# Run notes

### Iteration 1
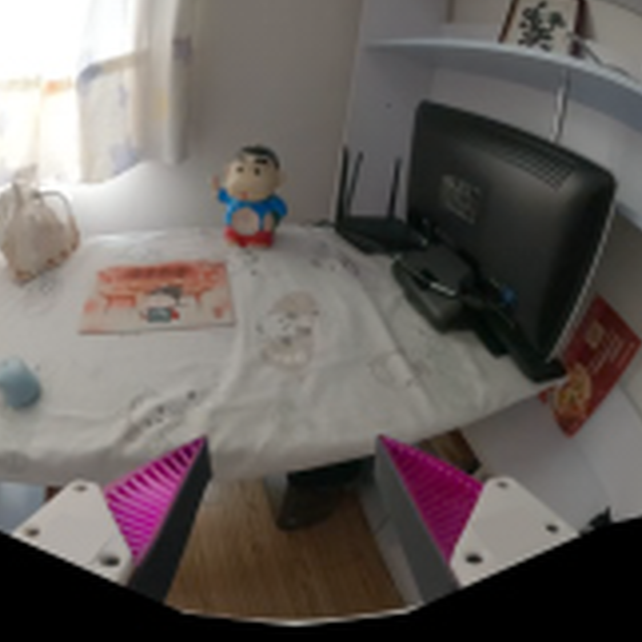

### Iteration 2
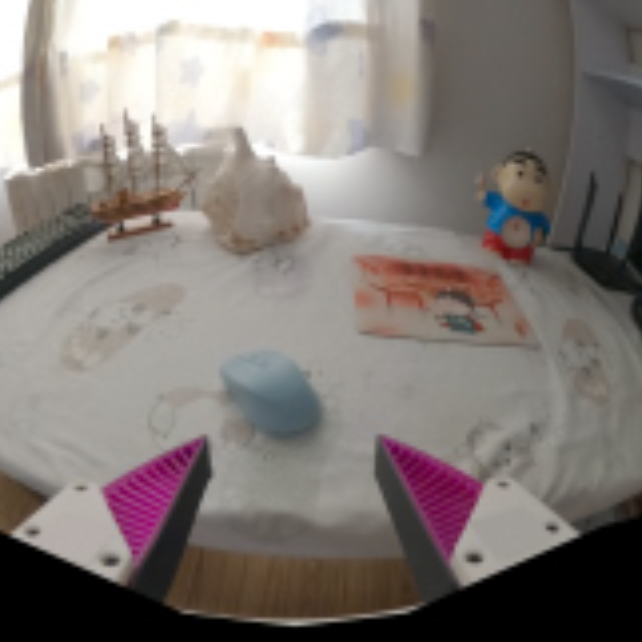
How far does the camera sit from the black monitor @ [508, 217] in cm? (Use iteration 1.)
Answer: Around 48.0 centimetres.
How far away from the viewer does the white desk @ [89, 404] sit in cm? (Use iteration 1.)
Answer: Around 36.3 centimetres.
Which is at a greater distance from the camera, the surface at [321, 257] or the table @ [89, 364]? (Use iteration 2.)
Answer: The surface at [321, 257].
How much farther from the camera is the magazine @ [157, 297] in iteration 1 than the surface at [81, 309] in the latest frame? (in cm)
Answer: 17.0 centimetres.
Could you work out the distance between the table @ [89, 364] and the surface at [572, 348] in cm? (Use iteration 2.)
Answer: Around 62.2 centimetres.
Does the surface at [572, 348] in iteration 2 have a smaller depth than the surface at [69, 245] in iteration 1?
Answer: Yes.
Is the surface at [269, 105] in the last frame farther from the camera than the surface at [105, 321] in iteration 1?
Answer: Yes.
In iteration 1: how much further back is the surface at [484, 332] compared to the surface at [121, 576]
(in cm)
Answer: Around 57.1 centimetres.
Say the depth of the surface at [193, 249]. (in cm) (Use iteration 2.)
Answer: Around 53.7 centimetres.
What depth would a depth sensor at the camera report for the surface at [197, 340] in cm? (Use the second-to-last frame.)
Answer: Around 49.5 centimetres.
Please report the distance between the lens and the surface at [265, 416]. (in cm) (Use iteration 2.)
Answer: Around 28.1 centimetres.
